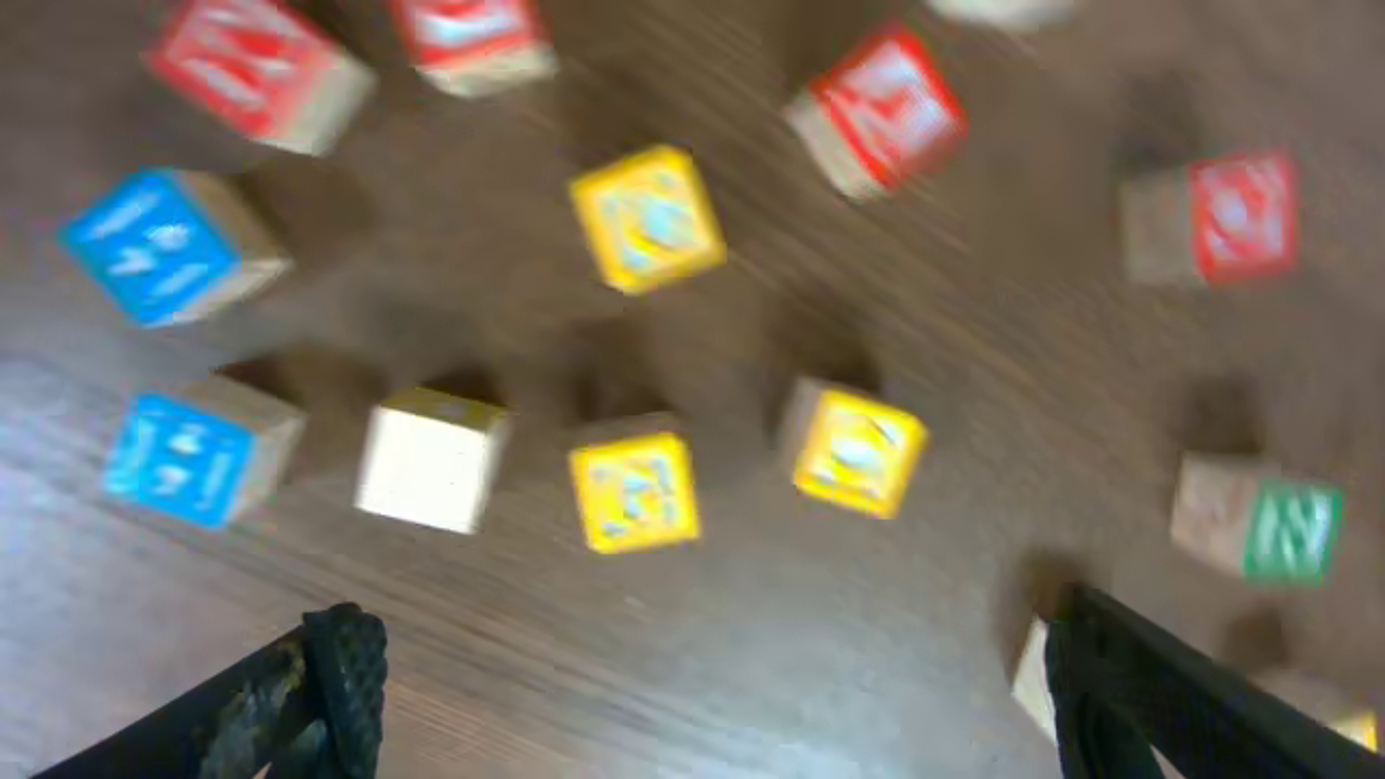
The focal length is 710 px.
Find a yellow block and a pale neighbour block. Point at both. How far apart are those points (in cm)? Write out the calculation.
Yellow block: at (868, 436), depth ≈ 20.4 cm
Pale neighbour block: at (436, 442), depth ≈ 19.2 cm
Gap in the image plane ≈ 12.1 cm
Depth gap = 20.4 - 19.2 = 1.2 cm
Total distance = sqrt(gap in the image plane^2 + depth gap^2) = sqrt(12.1^2 + 1.2^2) = 12.2 cm
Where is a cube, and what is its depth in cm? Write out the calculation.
Position in the image: (208, 440)
Edge pixels: (177, 516), (231, 382)
Apparent span = sqrt((231 - 177)^2 + (516 - 382)^2) = 144 px
Physical span ≈ 4.0 cm
Depth = focal length * physical span / apparent span = 710 * 4.0 / 144 = 19.7 cm
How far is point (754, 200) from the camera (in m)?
0.22
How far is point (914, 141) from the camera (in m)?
0.19
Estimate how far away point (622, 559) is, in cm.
23.6
